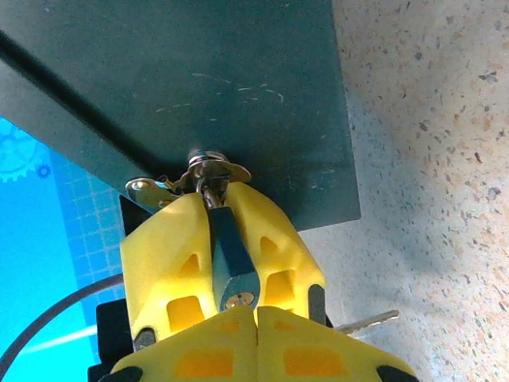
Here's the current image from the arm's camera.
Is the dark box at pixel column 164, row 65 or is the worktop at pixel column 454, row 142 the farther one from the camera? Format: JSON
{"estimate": "worktop"}
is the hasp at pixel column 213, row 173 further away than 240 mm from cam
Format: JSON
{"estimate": false}
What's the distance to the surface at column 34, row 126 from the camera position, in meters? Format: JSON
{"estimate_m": 0.083}
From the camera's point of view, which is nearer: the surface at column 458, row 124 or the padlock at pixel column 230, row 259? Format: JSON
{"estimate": "padlock at pixel column 230, row 259"}
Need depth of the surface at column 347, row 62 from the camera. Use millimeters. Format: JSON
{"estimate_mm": 198}
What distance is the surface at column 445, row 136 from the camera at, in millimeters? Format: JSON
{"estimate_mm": 133}
